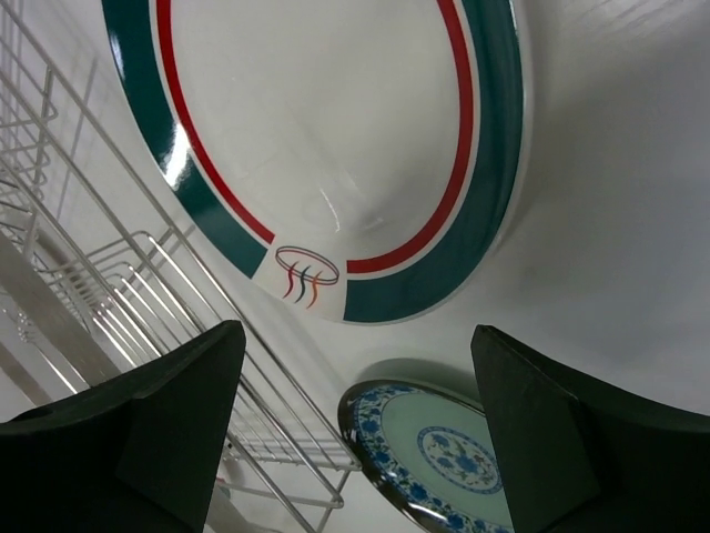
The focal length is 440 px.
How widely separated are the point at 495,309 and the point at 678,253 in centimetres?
6.9

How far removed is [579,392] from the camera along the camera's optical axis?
0.283 feet

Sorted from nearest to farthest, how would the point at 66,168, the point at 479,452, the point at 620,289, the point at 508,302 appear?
1. the point at 620,289
2. the point at 508,302
3. the point at 479,452
4. the point at 66,168

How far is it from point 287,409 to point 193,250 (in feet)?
0.47

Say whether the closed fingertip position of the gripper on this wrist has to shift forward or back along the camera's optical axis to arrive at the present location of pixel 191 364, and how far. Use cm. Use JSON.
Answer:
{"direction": "back", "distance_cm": 4.5}

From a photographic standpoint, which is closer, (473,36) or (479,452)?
(473,36)

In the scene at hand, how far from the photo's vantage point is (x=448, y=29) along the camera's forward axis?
13.5cm

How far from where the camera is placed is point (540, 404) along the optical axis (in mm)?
93

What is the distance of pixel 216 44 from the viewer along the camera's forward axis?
0.19 meters

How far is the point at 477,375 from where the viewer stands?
0.468 feet

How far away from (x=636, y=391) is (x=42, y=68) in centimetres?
39.6

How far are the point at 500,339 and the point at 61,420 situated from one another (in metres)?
0.10

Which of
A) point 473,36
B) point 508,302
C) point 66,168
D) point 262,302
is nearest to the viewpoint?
point 473,36

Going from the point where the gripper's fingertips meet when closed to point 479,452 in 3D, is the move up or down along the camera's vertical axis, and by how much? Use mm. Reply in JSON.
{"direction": "down", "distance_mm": 77}

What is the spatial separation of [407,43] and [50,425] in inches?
5.58

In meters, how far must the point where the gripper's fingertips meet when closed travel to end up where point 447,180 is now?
0.07

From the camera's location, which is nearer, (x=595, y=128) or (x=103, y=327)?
(x=595, y=128)

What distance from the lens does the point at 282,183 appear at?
21.6 cm

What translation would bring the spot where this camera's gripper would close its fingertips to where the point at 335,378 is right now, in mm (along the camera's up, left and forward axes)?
(-48, 15, 138)

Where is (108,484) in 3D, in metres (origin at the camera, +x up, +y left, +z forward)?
(-0.035, 0.042, 0.070)

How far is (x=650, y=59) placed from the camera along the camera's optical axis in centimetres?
11.1

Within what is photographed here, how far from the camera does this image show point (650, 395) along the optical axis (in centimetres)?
16.2

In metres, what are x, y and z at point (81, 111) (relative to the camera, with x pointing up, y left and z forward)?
(0.110, 0.192, 0.295)

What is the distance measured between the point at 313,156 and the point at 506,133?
0.299 ft

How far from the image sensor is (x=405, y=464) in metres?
0.29

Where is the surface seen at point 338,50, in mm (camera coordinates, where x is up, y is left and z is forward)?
(82, 9, 161)
